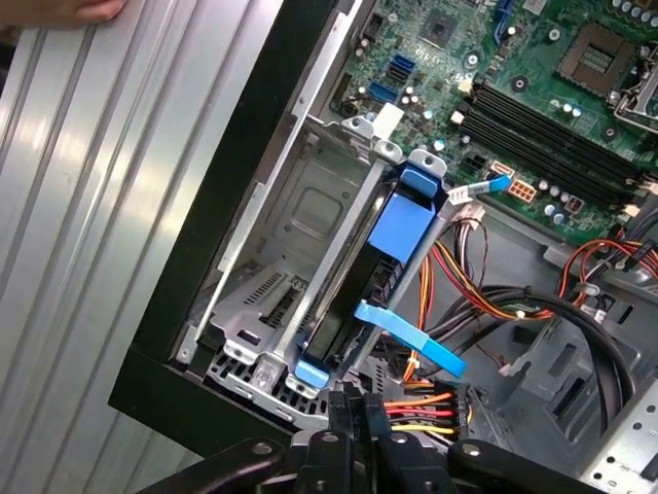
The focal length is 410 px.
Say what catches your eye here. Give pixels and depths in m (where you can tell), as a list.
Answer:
- blue data cable [411, 333]
- disk [350, 310]: 0.199 m
- power connector [461, 408]: 0.169 m

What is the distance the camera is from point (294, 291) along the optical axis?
0.321 metres

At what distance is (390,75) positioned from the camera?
0.300 m

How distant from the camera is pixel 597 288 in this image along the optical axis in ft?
0.929

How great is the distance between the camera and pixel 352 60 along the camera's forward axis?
0.306 metres

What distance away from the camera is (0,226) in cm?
38.0

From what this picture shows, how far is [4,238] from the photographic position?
38.1 cm

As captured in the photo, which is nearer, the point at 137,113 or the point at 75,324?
the point at 137,113

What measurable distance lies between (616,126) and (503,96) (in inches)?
3.40

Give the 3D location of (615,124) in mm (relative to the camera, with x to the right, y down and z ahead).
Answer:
(210, -94, 295)

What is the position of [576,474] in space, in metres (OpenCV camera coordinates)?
(0.119, 0.107, 0.193)

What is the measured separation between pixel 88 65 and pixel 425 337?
1.182ft

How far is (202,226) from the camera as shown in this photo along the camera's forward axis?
178 millimetres

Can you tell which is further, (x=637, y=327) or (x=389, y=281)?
(x=637, y=327)

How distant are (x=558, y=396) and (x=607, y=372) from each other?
0.121 m

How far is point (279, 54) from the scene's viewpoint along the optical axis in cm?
16.3

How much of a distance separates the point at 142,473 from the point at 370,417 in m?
0.389

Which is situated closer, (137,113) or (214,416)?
(214,416)
